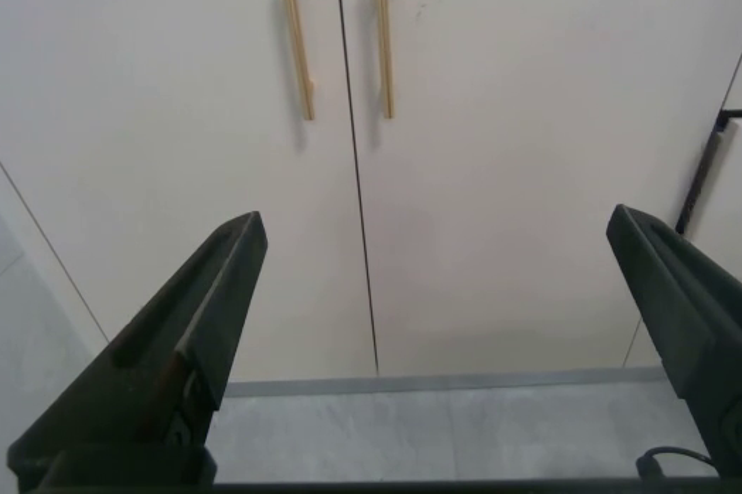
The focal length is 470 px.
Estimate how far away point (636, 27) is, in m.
0.451
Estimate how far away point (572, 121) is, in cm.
50.7
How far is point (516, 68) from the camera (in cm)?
47.2
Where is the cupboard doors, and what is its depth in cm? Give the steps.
Position in the image: (350, 183)
Opposite edges: (16, 183), (356, 183)
Size in pixels = 356 − 16 = 340 px
Physical size ≈ 40.0 cm
Distance from the camera = focal length × physical size ÷ size in pixels = 470 × 40.0 ÷ 340 = 55.3 cm
